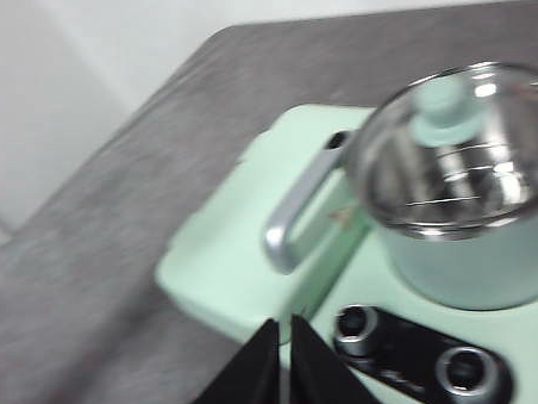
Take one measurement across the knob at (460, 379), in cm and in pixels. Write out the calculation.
Real size ≈ 3.7 cm
Edges: (437, 379), (500, 379)
Size in pixels = 500 − 437 = 63 px
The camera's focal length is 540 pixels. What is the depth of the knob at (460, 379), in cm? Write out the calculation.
Depth = focal length × real size ÷ size in pixels = 540 × 3.7 ÷ 63 = 31.7 cm
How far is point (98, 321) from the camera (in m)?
0.636
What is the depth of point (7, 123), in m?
1.391
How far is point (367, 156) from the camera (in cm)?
40.5
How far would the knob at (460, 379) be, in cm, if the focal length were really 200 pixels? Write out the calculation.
Depth = focal length × real size ÷ size in pixels = 200 × 3.7 ÷ 63 = 11.7 cm
